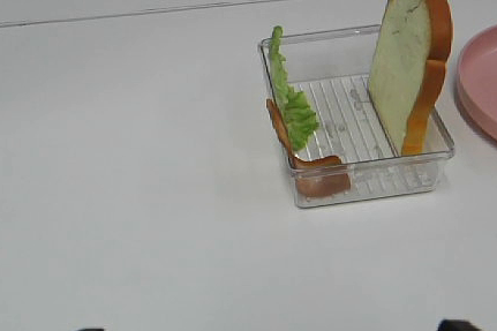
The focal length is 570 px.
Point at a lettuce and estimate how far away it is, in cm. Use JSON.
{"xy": [299, 118], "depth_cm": 53.9}
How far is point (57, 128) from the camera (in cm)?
55.1
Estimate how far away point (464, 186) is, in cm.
48.7
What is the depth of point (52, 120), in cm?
55.9
